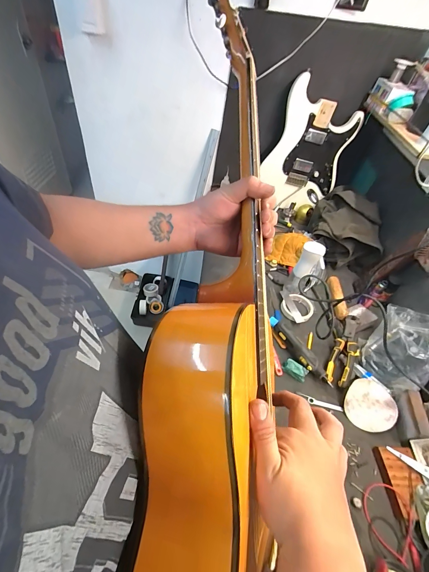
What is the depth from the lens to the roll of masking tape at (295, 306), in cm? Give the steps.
Edges: (298, 293), (298, 323)
Actual size parallel to the image plane ≈ 9.6 cm
Apparent size = 323 − 293 = 30 px
Focal length ≈ 270 px
Distance from the camera = focal length × actual size ÷ apparent size = 270 × 9.6 ÷ 30 = 86.4 cm
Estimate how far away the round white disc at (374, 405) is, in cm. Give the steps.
Edges: (371, 377), (371, 433)
Actual size parallel to the image plane ≈ 13.5 cm
Apparent size = 433 − 377 = 56 px
Distance from the camera = focal length × actual size ÷ apparent size = 270 × 13.5 ÷ 56 = 65.1 cm
